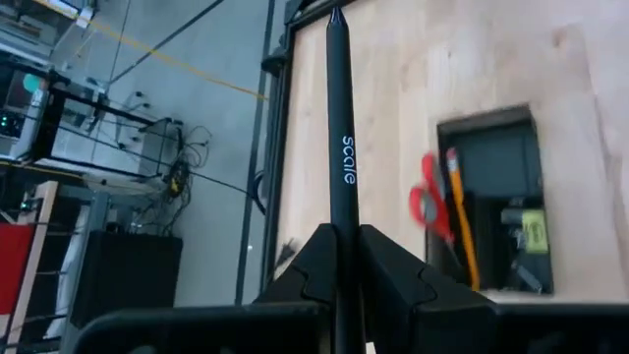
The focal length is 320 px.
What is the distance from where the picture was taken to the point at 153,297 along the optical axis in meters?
2.163

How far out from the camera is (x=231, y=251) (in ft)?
6.600

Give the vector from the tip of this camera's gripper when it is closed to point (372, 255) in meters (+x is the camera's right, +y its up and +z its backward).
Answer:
(0.004, 0.000, 0.027)

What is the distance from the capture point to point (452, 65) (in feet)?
1.522

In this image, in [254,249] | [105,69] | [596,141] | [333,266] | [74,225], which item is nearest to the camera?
[333,266]

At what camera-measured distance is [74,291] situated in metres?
2.007

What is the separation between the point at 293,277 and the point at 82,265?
2501 mm

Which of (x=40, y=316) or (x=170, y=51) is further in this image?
(x=170, y=51)

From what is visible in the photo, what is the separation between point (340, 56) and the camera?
119 millimetres

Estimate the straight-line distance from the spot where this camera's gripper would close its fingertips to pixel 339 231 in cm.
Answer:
1.1

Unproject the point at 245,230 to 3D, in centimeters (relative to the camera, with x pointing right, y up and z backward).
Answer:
(-44.4, -30.6, -196.5)

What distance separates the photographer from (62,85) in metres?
2.303

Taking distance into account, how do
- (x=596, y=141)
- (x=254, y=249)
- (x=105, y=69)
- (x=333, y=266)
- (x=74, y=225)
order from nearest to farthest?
1. (x=333, y=266)
2. (x=596, y=141)
3. (x=254, y=249)
4. (x=74, y=225)
5. (x=105, y=69)

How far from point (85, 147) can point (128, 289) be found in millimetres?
1388

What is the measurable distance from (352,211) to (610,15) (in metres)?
0.455

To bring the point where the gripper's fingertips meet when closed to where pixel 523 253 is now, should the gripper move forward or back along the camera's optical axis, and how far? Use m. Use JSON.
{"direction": "forward", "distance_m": 0.234}

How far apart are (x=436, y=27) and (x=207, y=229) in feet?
6.743

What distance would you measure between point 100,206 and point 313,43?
2.321 m

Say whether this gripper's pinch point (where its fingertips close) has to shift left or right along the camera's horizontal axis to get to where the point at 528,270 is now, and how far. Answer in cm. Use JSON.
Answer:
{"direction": "right", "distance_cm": 21.7}

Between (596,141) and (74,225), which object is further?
(74,225)

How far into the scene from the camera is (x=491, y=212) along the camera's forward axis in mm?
371

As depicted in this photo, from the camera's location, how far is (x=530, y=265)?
0.339m

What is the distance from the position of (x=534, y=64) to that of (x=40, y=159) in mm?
2795

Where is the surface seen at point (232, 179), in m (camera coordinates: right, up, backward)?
(-0.578, 0.011, -2.175)

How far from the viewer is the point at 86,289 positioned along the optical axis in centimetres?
190.9

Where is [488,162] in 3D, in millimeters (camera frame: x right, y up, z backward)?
(218, 23, -402)
